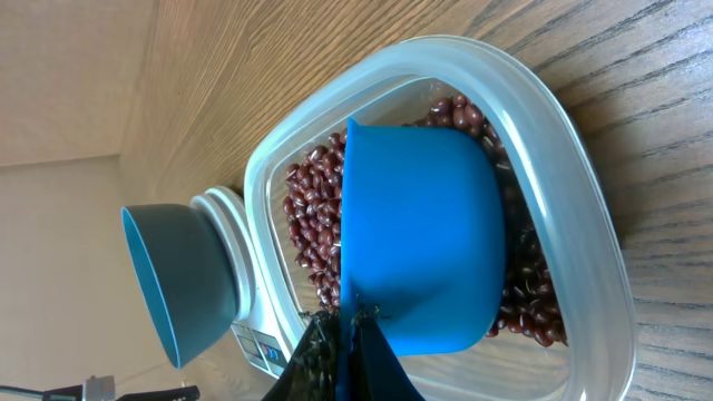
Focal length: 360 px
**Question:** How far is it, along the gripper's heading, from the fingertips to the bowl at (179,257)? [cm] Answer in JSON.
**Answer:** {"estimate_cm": 18.4}

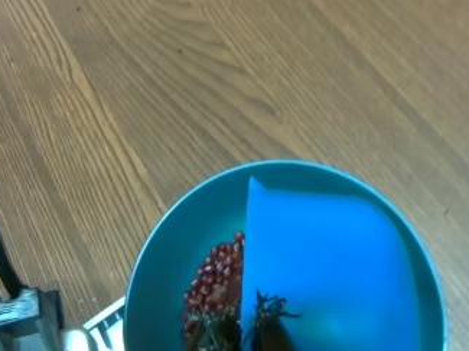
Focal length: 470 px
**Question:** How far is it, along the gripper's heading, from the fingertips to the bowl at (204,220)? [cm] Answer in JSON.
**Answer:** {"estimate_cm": 18.1}

